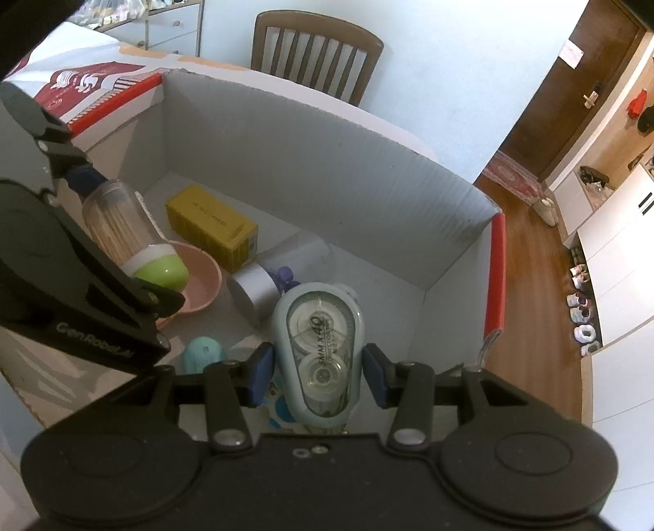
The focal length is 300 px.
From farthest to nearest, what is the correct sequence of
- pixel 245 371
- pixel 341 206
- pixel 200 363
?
pixel 341 206 → pixel 200 363 → pixel 245 371

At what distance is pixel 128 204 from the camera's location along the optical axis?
146 mm

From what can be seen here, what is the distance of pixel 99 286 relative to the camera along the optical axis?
0.077 meters

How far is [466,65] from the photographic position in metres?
0.732

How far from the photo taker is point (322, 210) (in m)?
0.233

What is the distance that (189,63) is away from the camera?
15.81 inches

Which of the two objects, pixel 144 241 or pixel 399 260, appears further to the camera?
pixel 399 260

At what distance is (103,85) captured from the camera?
1.046ft

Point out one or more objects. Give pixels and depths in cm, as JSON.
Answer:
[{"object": "pale blue correction tape dispenser", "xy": [321, 351], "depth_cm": 13.8}, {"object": "wooden chair", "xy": [315, 61], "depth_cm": 89.7}]

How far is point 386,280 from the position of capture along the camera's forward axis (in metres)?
0.248

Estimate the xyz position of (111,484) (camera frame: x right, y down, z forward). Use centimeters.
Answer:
(-3.7, 3.7, 3.5)

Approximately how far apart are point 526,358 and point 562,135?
6.623 ft

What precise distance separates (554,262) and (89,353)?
91.77 inches

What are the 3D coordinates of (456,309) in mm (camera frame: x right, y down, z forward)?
(83, 18, 172)

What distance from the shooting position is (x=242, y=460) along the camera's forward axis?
0.050m

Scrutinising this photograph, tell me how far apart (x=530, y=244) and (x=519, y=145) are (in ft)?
3.455

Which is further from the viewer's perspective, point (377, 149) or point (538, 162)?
point (538, 162)

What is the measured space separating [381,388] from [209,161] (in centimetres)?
22.4
